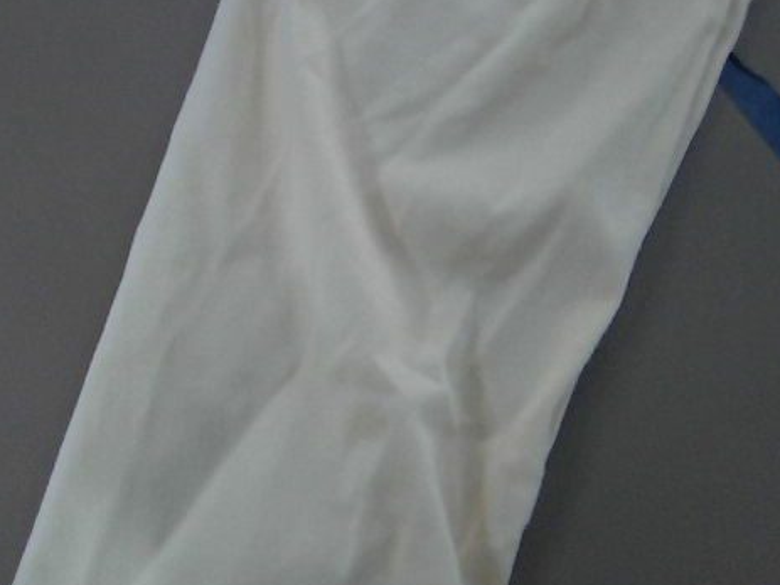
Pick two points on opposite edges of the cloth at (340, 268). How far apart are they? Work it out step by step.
True size ≈ 10.2 cm
Edge pixels: (151, 201), (587, 356)
Size in pixels = √((587 - 151)² + (356 - 201)²) = 463 px
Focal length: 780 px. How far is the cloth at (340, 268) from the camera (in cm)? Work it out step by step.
Depth = focal length · true size / size in pixels = 780 · 10.2 / 463 = 17.2 cm
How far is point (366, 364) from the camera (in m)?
0.17
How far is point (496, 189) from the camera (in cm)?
17.6
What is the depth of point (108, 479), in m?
0.17
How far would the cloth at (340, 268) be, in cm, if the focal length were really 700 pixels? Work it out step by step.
Depth = focal length · true size / size in pixels = 700 · 10.2 / 463 = 15.4 cm
